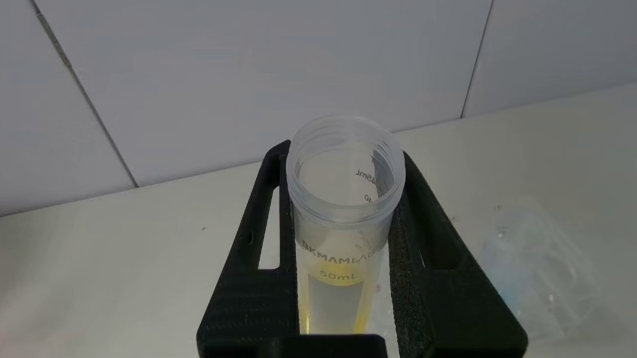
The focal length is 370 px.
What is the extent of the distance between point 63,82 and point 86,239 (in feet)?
0.52

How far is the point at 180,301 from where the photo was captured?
1.069 ft

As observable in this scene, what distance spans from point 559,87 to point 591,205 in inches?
7.24

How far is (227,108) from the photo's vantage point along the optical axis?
0.38 meters

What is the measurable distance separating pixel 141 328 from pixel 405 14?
14.65 inches

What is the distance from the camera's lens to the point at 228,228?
1.242ft

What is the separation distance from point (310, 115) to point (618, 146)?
0.35m

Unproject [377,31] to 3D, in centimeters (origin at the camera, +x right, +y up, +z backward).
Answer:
(5.8, 14.5, -36.4)

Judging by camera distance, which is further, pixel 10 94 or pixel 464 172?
pixel 464 172

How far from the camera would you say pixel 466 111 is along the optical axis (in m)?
0.47

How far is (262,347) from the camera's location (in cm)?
6.5

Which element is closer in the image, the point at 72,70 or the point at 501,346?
the point at 501,346

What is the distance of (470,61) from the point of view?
1.376 ft

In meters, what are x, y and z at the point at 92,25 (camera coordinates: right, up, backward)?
(-0.185, 0.125, -0.292)

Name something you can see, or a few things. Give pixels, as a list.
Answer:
- yellow tube [344, 216]

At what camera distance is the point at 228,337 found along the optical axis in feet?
0.22

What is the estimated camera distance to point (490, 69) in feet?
1.43

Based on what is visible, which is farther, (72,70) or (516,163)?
(516,163)
